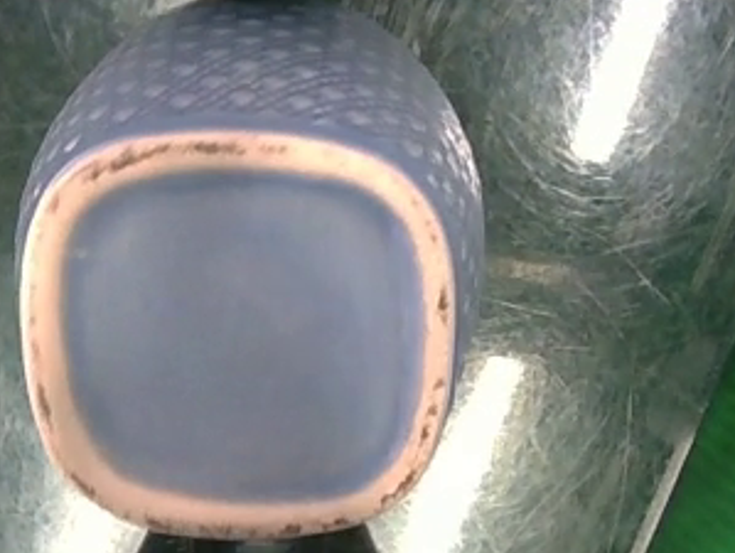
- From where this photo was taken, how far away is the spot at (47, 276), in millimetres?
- 89 mm
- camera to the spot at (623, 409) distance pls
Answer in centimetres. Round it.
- 20 cm
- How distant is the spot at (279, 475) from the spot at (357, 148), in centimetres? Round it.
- 3 cm
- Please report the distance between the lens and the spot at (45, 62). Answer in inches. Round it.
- 7 in
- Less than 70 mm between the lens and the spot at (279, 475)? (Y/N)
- N
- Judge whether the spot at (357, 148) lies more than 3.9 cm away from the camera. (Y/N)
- Y
